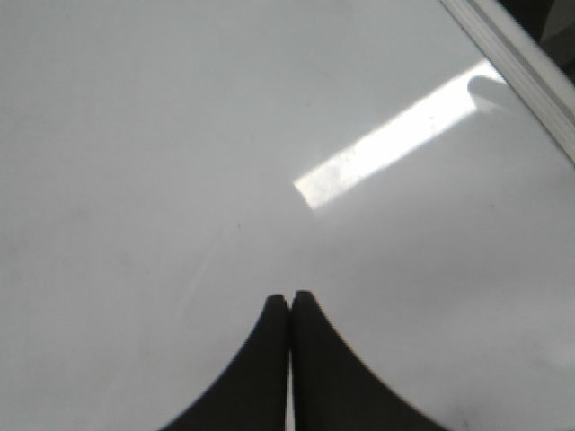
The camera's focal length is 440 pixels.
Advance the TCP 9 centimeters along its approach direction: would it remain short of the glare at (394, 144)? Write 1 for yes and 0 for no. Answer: 1
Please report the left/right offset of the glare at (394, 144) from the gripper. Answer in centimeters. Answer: Looks like 6.0 centimeters to the right.
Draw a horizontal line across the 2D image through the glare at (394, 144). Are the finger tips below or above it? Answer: The finger tips appear below the glare at (394, 144) in the 2D image.
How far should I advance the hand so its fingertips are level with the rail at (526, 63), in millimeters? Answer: The rail at (526, 63): 140 millimeters.
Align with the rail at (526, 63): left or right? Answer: Right, judging by the image.
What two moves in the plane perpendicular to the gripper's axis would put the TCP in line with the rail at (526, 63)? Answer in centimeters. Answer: It's 12.3 centimeters to the right and 6.0 centimeters up.
